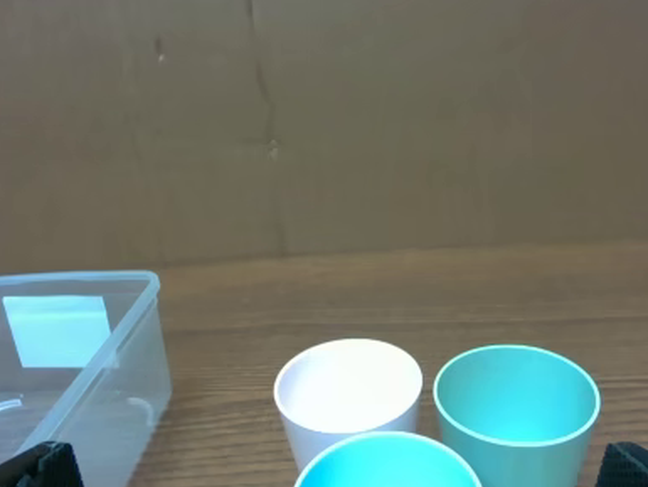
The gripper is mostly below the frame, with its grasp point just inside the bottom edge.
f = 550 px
Is the gap between the fingertips and the container at (7, 363) smaller than 0.2 meters?
(a) Yes
(b) No
Answer: (b)
